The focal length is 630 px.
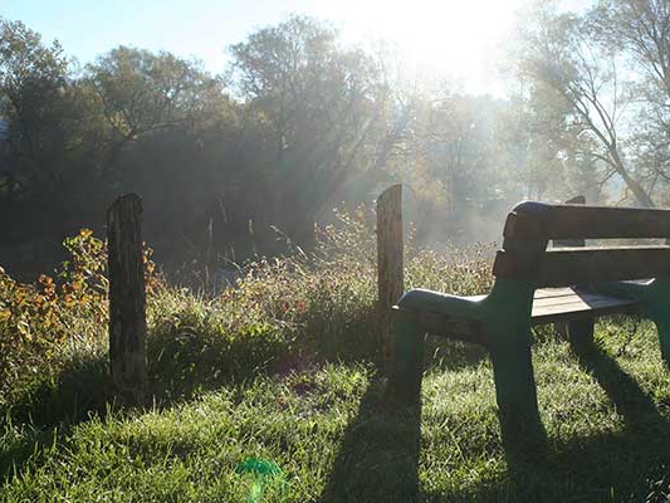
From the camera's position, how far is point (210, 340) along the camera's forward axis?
522 cm

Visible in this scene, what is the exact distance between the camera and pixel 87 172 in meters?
32.8

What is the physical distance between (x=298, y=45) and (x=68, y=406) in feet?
110

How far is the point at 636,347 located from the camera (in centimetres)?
536

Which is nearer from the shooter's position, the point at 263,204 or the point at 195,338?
the point at 195,338

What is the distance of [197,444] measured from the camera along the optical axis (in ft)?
10.0

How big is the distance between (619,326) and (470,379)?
310 centimetres

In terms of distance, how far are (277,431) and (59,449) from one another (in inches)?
40.7

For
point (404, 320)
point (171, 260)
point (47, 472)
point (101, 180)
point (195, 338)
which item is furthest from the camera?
point (101, 180)

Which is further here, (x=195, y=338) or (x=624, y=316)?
(x=624, y=316)

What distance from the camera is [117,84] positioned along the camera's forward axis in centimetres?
3282

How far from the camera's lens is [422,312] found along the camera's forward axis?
3.51 metres

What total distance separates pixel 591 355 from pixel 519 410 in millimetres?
2118

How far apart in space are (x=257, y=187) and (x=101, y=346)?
30.1m

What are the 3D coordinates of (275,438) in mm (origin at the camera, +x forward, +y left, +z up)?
(3200, 299, -947)

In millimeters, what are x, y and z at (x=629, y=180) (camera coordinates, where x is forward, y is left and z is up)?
(23989, -11345, 2740)

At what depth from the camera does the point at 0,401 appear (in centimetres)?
391

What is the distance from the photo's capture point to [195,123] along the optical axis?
34.9 meters

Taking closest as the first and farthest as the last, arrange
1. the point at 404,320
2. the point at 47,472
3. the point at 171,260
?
the point at 47,472, the point at 404,320, the point at 171,260

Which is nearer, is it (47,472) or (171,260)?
(47,472)

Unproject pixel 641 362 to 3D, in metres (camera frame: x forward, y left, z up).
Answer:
(4.63, -2.29, -0.83)

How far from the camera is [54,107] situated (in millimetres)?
31277

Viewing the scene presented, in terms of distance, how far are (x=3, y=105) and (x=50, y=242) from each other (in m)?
7.12
